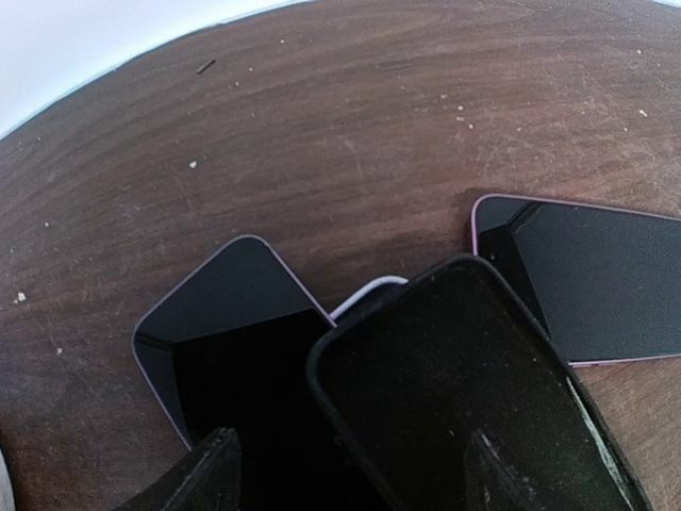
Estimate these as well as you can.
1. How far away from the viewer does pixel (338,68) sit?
Maybe 0.186 metres.
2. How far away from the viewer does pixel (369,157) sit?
Maybe 0.163 metres.
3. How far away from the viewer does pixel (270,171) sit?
Maybe 0.164 metres.
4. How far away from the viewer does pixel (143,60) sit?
Maybe 0.212 metres.
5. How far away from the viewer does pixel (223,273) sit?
Maybe 0.129 metres.
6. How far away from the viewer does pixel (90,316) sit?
Maybe 0.147 metres.
